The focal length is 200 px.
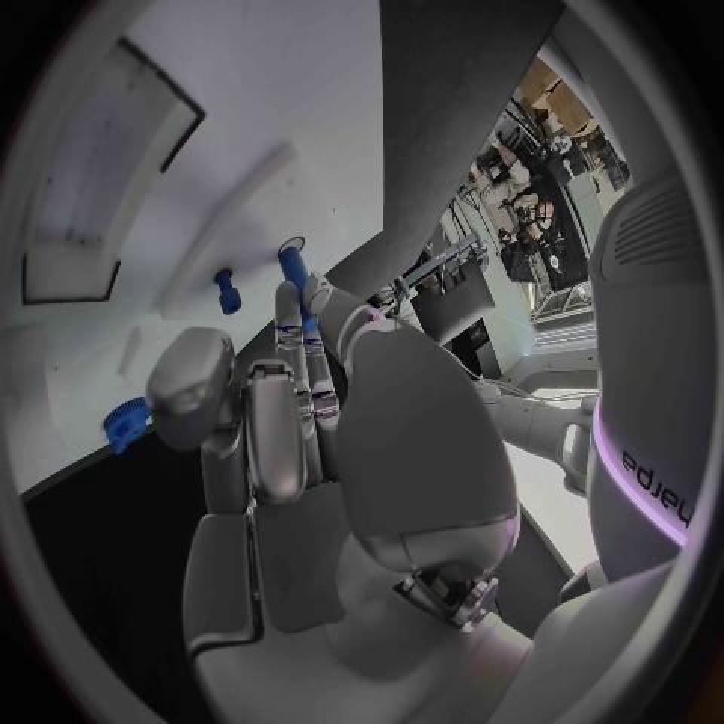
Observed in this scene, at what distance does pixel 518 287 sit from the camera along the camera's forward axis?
7.923 ft

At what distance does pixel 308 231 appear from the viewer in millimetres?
131

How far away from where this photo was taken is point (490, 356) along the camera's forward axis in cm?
263.5

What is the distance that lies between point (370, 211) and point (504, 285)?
324.5cm

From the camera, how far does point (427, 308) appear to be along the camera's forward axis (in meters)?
1.387

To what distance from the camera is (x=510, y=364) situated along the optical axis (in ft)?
8.693

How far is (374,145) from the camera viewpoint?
9.6 centimetres

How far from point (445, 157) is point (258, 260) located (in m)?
0.185

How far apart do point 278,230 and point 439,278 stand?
4.767ft

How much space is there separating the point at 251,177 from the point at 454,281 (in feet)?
4.976

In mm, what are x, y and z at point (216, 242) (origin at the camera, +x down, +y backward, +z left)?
(-48, -81, 71)

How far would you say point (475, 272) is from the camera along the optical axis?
4.184 ft

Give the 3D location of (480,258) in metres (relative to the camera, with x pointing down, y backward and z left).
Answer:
(-0.634, -1.320, -0.959)

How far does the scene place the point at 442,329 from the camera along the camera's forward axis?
137.5cm

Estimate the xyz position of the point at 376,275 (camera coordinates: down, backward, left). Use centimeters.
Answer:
(-14.7, -41.7, -4.3)

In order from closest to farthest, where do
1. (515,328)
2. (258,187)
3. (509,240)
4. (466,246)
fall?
(258,187), (466,246), (509,240), (515,328)

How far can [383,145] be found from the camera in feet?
0.349

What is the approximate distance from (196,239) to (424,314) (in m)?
1.455

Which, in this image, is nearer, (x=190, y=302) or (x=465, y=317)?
(x=190, y=302)

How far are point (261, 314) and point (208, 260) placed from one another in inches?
4.84

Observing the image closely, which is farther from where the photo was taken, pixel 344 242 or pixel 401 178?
pixel 344 242

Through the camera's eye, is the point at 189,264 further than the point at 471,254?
No

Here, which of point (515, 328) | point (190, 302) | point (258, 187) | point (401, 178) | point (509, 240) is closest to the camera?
point (258, 187)
